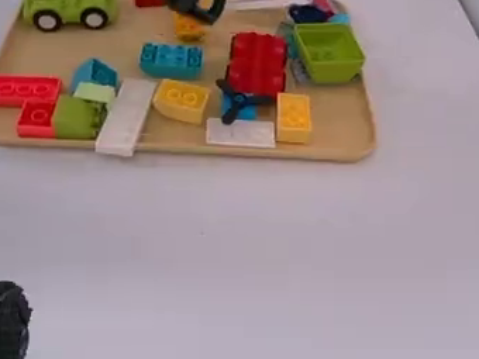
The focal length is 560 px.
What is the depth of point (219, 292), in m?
0.426
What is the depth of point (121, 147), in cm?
48.3
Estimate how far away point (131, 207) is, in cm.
46.6
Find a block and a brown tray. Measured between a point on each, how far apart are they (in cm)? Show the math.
Block: at (181, 102), depth ≈ 52.9 cm
Brown tray: at (343, 137), depth ≈ 55.7 cm
Gap across the image ≈ 16.1 cm
Depth gap = 55.7 − 52.9 = 2.8 cm
Straight-line distance = √(gap across the image² + depth gap²) = √(16.1² + 2.8²) = 16.3 cm
